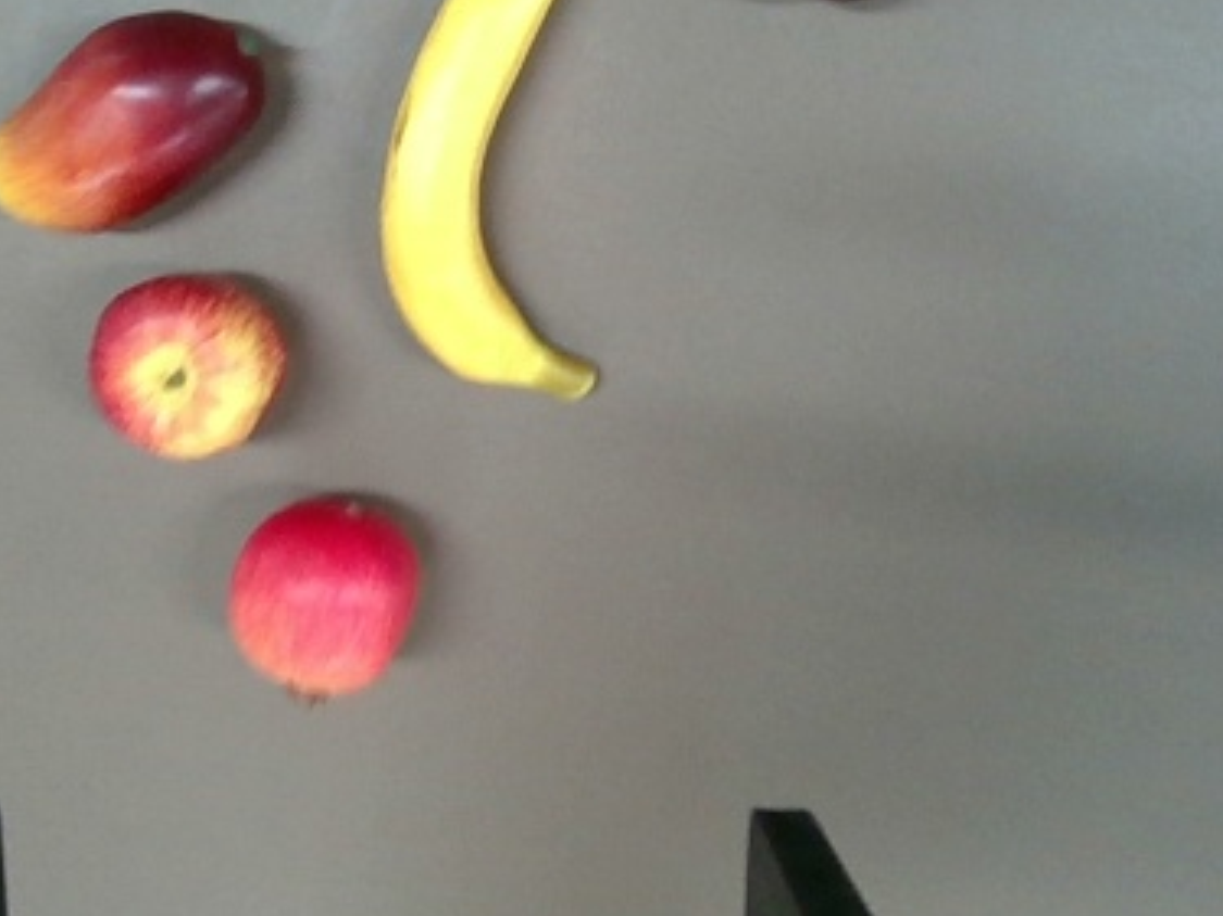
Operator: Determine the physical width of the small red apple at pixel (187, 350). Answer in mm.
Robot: 75
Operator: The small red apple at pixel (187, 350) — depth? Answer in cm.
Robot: 48
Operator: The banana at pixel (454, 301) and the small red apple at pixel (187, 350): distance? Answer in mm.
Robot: 104
